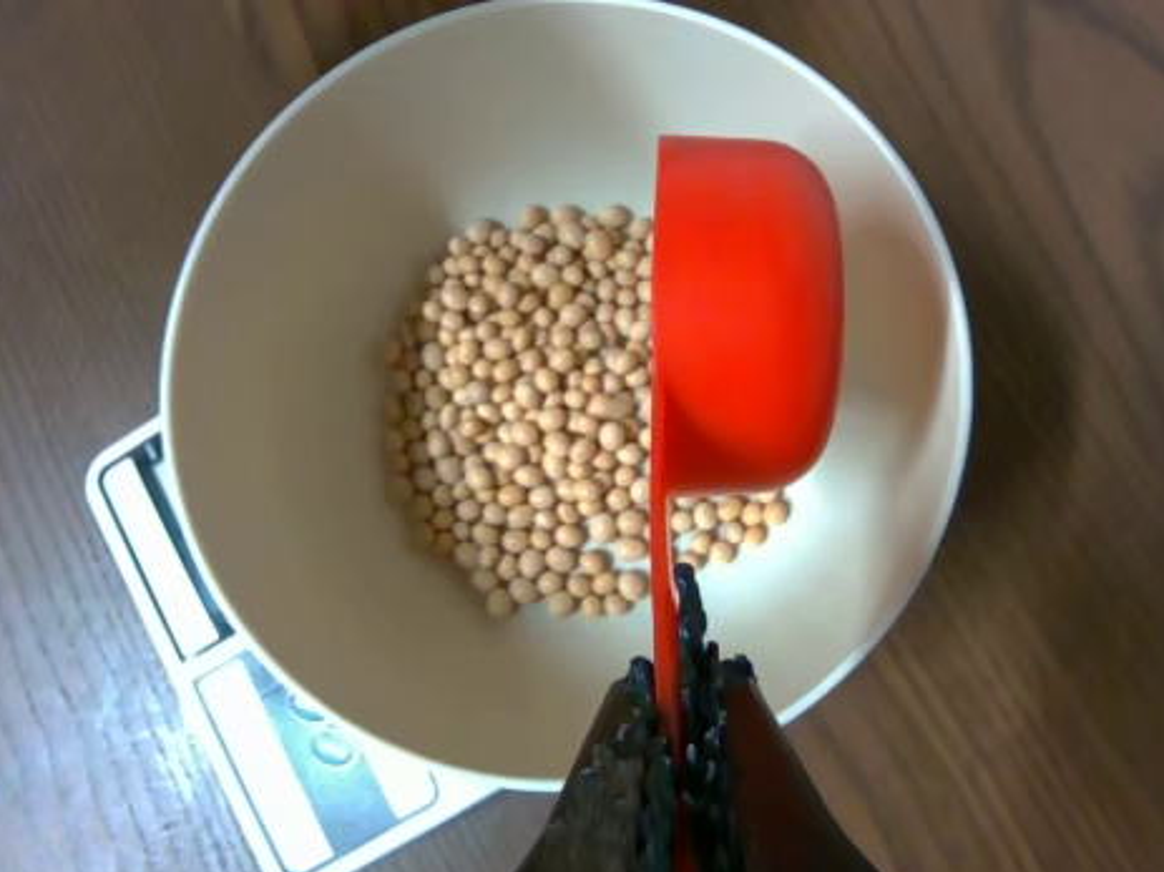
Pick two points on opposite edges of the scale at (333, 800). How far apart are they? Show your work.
Physical size ≈ 13.6 cm
Opposite edges: (98, 525), (395, 849)
Size in pixels = sqrt((395 - 98)^2 + (849 - 525)^2) = 440 px
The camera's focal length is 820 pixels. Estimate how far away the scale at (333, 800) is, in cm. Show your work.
Distance = focal length * physical size / size in pixels = 820 * 13.6 / 440 = 25.3 cm
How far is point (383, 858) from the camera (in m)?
0.25
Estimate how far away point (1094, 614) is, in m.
0.26
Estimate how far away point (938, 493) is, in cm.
16.0
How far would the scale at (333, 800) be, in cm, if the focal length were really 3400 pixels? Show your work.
Distance = focal length * physical size / size in pixels = 3400 * 13.6 / 440 = 105.1 cm
